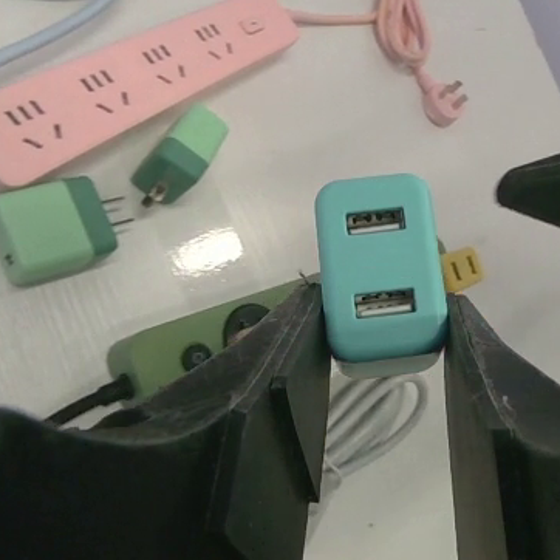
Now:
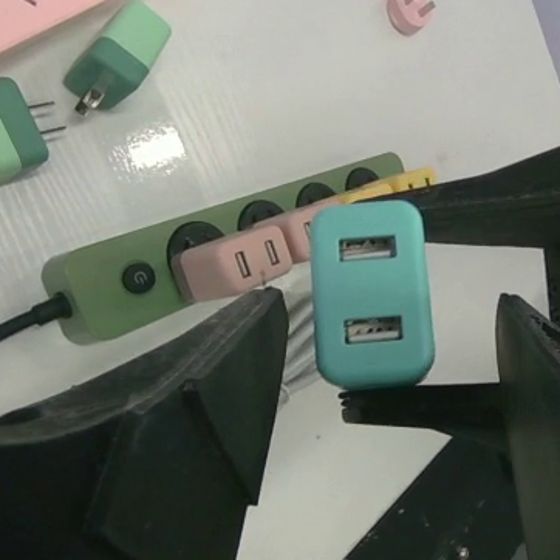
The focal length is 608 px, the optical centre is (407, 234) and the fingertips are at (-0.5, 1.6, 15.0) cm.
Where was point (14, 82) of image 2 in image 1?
[91, 180]
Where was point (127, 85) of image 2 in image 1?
[189, 179]
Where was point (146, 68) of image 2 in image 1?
[205, 163]
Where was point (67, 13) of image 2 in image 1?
[137, 119]
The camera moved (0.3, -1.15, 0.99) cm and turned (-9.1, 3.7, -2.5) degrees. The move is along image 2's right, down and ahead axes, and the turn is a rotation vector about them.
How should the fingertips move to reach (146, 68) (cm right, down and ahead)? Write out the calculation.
Match in image 1: (205, 163)
Lens distortion: small, but the point shifts too little to triangulate reliably
Depth by eye ~ 30.0 cm
Right of the camera ~ -13.0 cm
Down from the camera ~ -8.3 cm
Offset = (right, down, depth) - fingertips = (-13.0, -8.3, 30.0) - (-0.5, 1.6, 15.0) = (-12.5, -9.9, 15.0) cm
Between the fingers? no
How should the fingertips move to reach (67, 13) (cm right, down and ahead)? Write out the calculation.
Match in image 1: (137, 119)
Lens distortion: too large to triangulate
Depth by eye ~ 28.9 cm
Right of the camera ~ -16.4 cm
Down from the camera ~ -10.7 cm
Offset = (right, down, depth) - fingertips = (-16.4, -10.7, 28.9) - (-0.5, 1.6, 15.0) = (-15.9, -12.3, 13.9) cm
Between the fingers? no
